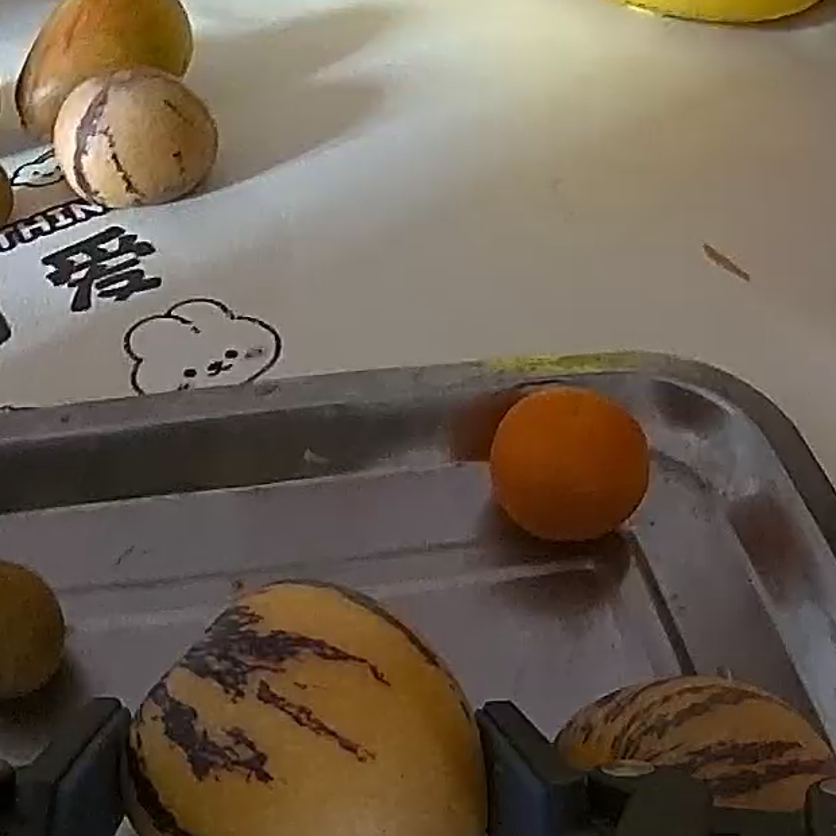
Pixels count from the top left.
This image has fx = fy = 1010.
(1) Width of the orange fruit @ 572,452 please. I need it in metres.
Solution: 0.034
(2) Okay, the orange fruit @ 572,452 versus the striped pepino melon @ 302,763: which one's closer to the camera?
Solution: striped pepino melon
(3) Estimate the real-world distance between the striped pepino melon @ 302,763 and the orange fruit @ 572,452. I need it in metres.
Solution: 0.108
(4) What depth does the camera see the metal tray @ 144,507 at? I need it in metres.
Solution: 0.226
